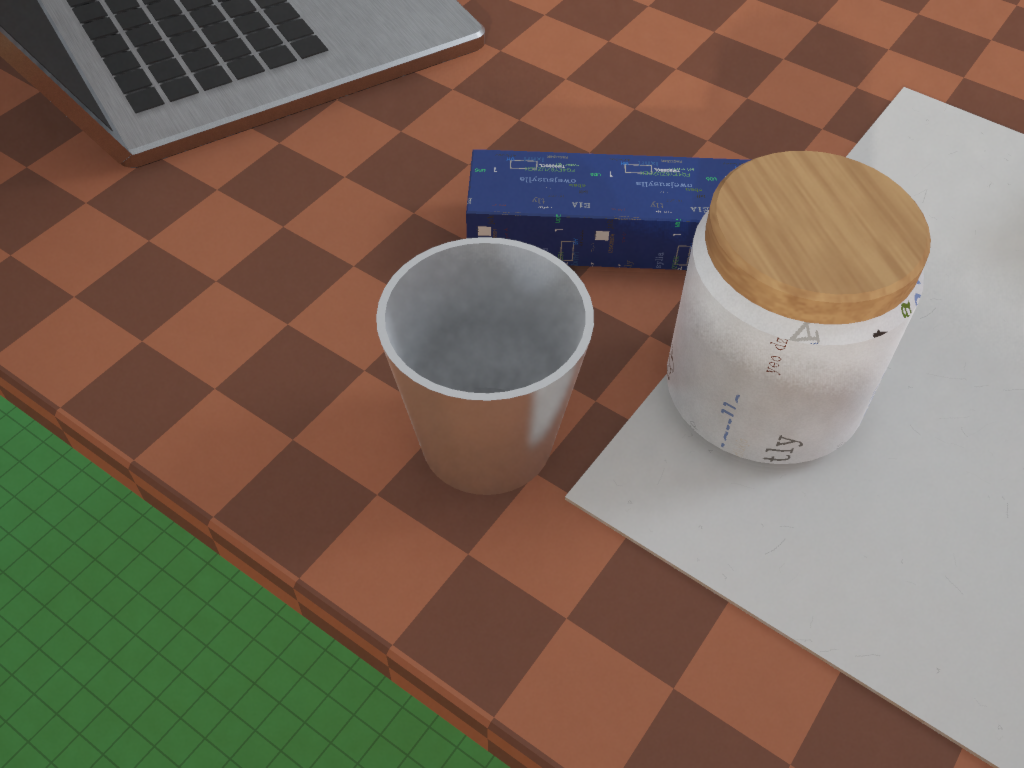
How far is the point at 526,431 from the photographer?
37.2 cm

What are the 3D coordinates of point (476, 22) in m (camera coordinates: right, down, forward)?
(-0.021, -0.209, 0.595)

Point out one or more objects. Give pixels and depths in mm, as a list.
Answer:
- jar [794,304]: 348 mm

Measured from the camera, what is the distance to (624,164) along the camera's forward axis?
486 mm

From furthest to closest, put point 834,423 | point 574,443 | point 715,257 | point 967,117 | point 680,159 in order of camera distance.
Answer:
point 967,117 > point 680,159 > point 574,443 > point 834,423 > point 715,257

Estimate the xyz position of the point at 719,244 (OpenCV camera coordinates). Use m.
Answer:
(0.073, -0.049, 0.360)

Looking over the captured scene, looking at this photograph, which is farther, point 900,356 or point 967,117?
point 967,117

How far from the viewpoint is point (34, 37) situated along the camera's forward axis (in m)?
0.503

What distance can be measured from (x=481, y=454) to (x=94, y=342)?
0.197 metres

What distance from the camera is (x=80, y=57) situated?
22.42 inches

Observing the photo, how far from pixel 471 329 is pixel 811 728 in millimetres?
196

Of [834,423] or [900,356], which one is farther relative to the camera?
[900,356]

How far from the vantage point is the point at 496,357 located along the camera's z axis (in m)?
0.429

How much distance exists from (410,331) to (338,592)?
0.335 ft

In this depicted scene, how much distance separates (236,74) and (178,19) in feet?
0.217

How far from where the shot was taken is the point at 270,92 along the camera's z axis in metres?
0.552

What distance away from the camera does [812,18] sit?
24.53 inches

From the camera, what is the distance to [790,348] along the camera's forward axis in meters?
0.360
